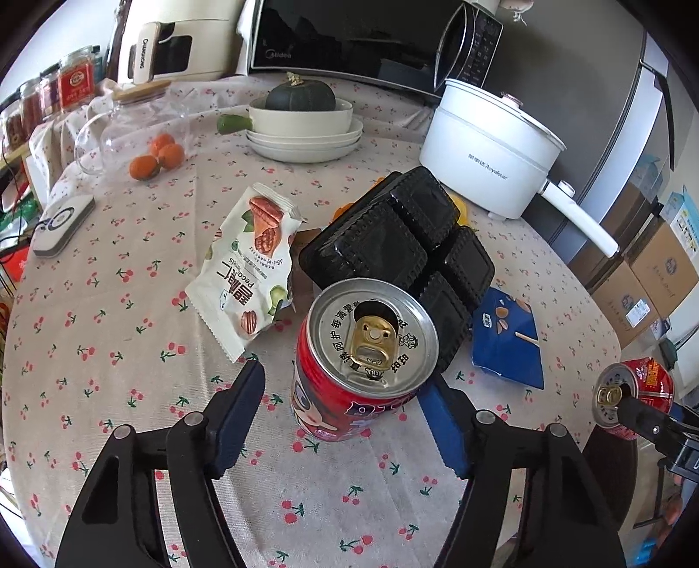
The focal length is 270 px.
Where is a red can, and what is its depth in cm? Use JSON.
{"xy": [367, 348], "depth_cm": 9.0}
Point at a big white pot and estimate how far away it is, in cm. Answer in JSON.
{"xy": [484, 148], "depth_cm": 30.3}
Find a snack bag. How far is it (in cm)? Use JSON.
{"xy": [241, 285], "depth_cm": 16.2}
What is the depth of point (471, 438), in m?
0.066
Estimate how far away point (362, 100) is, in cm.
41.2
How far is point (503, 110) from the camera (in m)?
0.251
